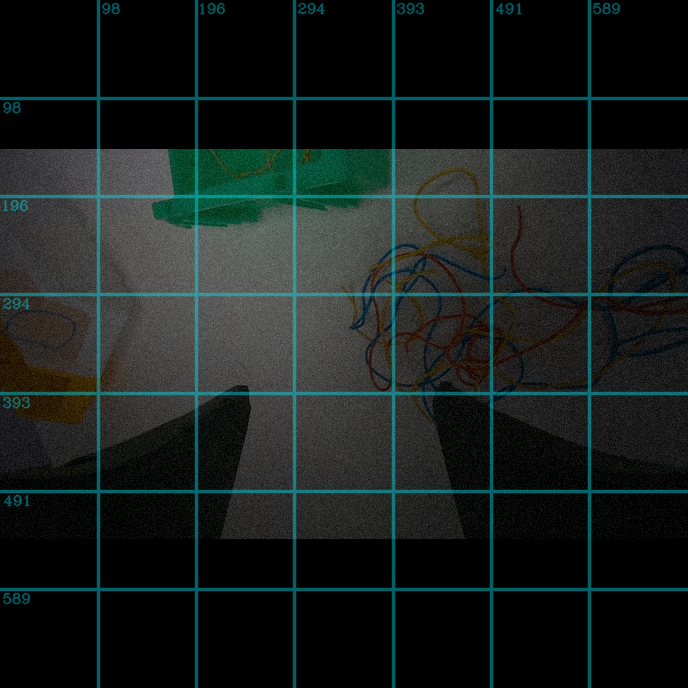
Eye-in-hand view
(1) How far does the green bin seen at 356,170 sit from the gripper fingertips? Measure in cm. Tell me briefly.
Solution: Right now, the green bin seen at 356,170 is 11.0 cm from the gripper tips.
